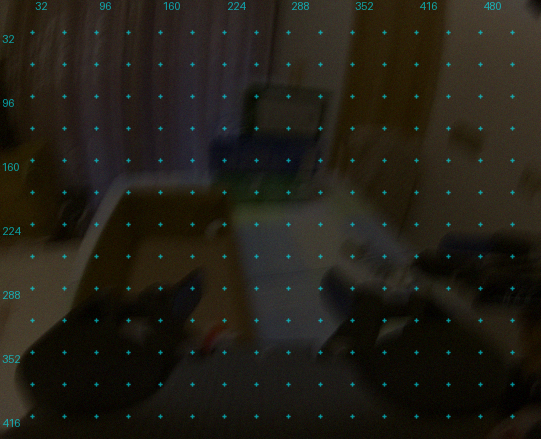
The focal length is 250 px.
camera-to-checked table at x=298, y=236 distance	23.6 inches
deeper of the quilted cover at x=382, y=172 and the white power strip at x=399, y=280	the quilted cover
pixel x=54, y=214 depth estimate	37.0 inches
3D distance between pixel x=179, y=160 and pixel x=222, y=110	17.5 inches
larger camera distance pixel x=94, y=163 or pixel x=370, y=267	pixel x=94, y=163
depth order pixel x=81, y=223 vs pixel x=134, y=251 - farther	pixel x=81, y=223
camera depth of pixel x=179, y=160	63.0 inches
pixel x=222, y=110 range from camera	57.2 inches
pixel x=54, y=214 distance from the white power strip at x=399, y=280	56.0 inches
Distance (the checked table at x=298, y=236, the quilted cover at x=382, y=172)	21.4 inches
